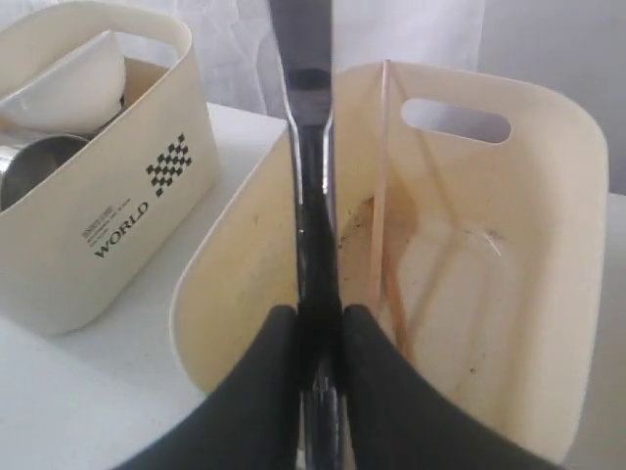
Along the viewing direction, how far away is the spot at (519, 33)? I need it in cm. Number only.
41.4
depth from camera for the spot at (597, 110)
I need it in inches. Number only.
17.3
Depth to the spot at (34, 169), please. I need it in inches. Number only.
14.2
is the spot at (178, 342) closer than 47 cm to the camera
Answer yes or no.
yes
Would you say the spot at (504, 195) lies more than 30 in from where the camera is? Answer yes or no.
no
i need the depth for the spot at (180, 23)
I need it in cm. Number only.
39.0
